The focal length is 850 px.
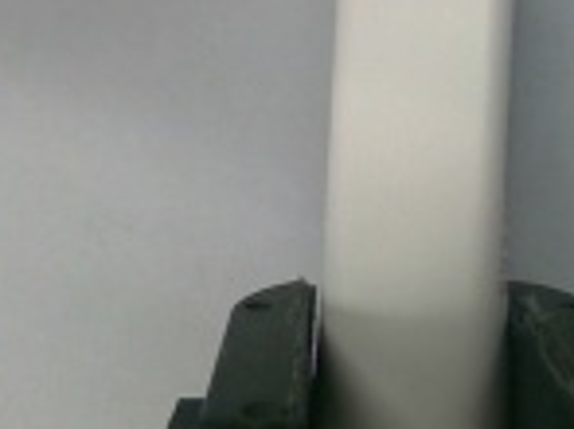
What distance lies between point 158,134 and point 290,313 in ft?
0.155

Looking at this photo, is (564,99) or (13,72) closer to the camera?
(564,99)

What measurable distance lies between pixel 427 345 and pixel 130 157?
0.065 meters

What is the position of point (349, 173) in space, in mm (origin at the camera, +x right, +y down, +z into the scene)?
(6, -4, 80)

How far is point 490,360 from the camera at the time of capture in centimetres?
7.9

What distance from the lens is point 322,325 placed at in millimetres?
82

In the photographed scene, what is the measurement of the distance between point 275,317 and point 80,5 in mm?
67

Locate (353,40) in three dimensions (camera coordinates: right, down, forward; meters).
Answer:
(0.006, -0.016, 0.081)

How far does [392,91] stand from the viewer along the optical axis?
0.259 feet

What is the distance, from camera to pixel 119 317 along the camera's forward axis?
128mm

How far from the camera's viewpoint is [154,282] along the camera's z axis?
0.412 feet

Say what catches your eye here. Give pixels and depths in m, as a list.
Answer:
- white tube (415, 228): 0.077 m

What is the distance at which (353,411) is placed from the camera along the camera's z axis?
79 millimetres

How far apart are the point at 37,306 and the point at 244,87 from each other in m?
0.047

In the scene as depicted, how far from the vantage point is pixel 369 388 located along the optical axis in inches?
3.07

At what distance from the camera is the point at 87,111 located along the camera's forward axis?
0.130 meters
